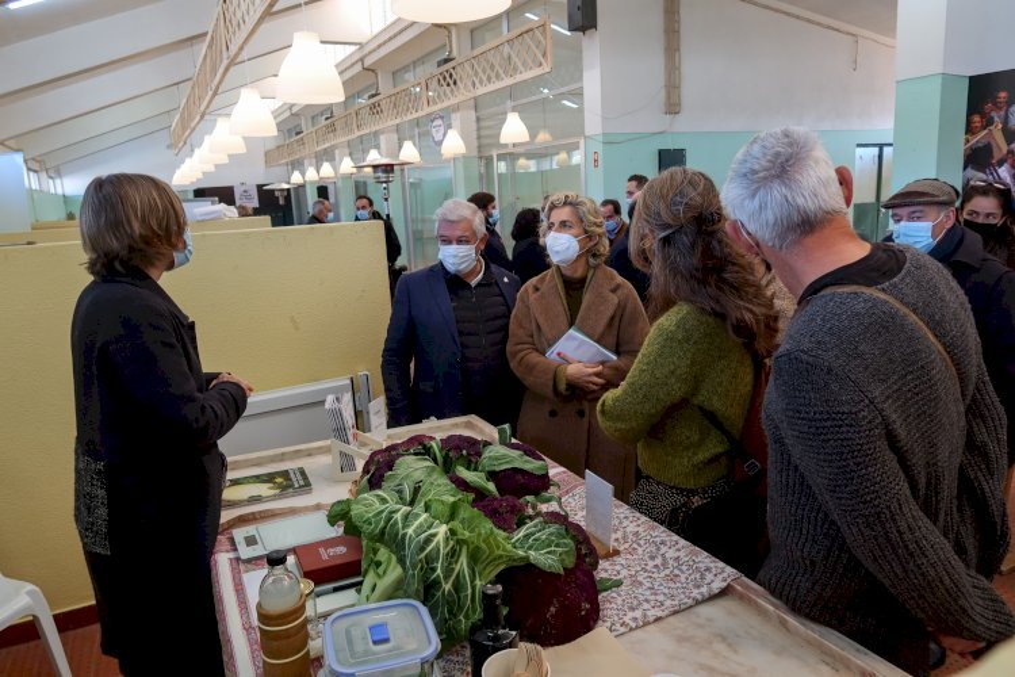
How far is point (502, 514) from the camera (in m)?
1.314
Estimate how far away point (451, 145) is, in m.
8.273
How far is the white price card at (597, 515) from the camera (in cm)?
147.9
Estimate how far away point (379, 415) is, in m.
2.520
